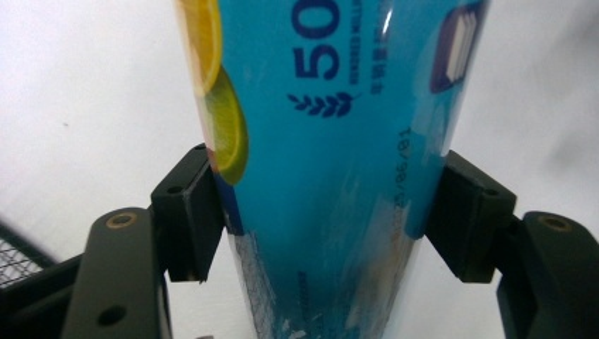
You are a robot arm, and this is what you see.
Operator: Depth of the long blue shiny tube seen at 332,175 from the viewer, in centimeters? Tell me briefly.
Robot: It's about 6 centimetres away.
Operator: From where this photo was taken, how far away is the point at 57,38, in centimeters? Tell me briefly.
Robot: The point at 57,38 sits about 23 centimetres away.
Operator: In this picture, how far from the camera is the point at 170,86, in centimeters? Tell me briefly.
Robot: 22 centimetres.
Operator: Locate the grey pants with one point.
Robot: I can't spot any grey pants.
